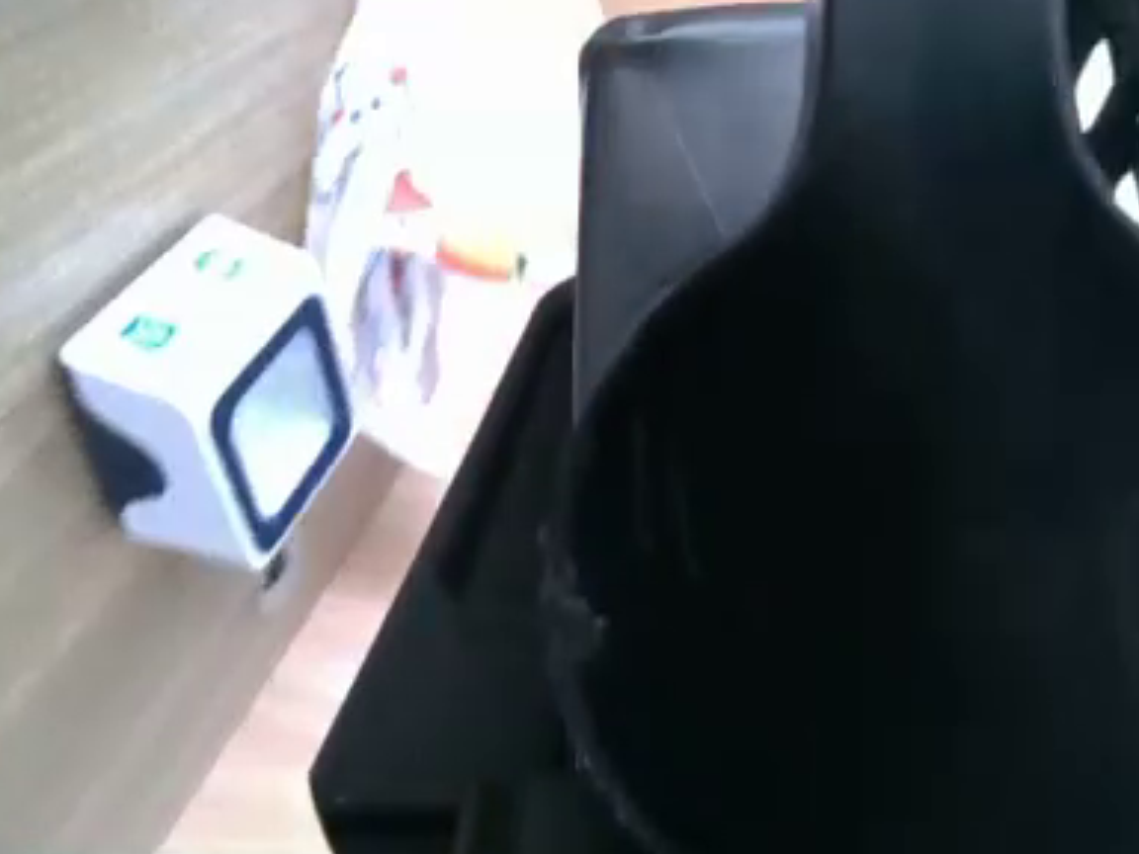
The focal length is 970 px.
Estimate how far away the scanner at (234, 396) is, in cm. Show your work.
Physical size ~ 10.4 cm
Edge pixels: (89, 446), (339, 361)
Apparent size = sqrt((339 - 89)**2 + (446 - 361)**2) = 264 px
Depth = focal length * physical size / apparent size = 970 * 10.4 / 264 = 38.2 cm
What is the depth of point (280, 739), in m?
0.605
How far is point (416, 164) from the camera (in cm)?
48.8
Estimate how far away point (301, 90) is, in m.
0.459
